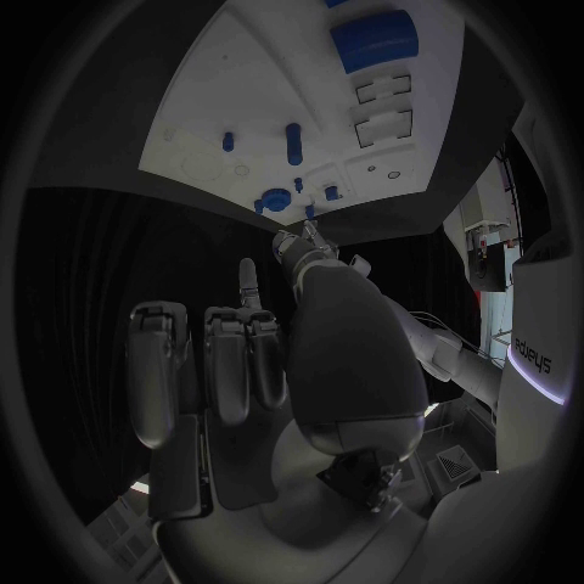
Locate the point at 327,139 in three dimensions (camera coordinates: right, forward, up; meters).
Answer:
(0.054, 0.183, 0.165)

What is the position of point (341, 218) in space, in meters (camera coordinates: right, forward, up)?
(0.165, 0.476, 0.180)

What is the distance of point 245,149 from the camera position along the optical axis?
0.571 feet

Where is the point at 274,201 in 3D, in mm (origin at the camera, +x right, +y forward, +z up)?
(-28, 313, 145)

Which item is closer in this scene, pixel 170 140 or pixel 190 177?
pixel 170 140

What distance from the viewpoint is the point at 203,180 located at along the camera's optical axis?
0.23 m

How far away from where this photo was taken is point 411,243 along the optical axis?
1053 mm

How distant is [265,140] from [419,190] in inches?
13.70

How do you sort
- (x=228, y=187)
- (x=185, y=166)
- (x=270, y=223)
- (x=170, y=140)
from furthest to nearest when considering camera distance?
(x=270, y=223) → (x=228, y=187) → (x=185, y=166) → (x=170, y=140)

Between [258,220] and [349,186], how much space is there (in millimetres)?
267

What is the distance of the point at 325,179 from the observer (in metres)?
0.27

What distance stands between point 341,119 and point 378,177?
0.14m

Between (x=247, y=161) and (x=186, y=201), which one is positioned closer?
(x=247, y=161)

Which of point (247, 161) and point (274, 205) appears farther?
point (274, 205)

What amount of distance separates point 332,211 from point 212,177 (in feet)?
0.99

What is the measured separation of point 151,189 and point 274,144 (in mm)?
238

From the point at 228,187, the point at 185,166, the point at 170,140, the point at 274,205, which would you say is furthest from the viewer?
the point at 274,205

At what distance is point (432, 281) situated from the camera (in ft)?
3.30

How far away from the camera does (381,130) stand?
0.459 feet

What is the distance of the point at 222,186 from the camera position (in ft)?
0.86

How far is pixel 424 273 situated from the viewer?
105.1 centimetres

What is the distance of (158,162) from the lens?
6.50 inches

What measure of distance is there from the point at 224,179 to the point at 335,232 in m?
0.48
